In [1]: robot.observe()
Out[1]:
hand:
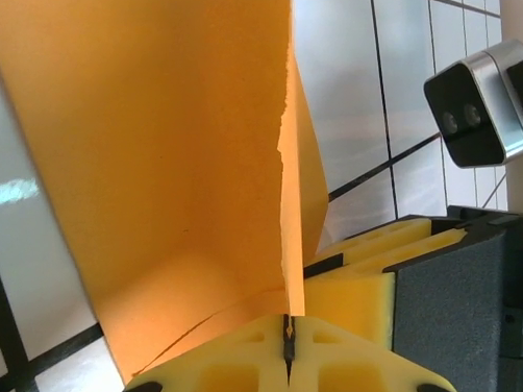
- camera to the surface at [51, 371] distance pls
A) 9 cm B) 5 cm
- A
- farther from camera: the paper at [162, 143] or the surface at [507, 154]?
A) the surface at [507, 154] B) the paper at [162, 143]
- A
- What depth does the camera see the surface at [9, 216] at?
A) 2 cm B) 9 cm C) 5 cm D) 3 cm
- B
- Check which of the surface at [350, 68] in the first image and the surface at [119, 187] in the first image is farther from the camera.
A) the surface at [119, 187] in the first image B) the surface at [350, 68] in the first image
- B
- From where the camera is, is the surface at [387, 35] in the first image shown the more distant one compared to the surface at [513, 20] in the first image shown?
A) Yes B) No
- B
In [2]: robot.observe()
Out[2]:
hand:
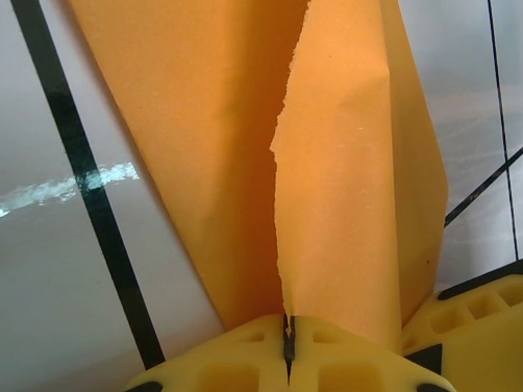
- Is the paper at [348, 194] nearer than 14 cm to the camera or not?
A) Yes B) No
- A
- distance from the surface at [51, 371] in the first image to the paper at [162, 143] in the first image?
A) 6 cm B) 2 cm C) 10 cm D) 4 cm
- A
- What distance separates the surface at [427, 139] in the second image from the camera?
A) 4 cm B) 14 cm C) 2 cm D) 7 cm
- B
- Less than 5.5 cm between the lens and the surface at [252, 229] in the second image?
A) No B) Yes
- A
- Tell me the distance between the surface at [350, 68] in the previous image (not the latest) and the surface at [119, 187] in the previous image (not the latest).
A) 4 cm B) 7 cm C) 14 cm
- C
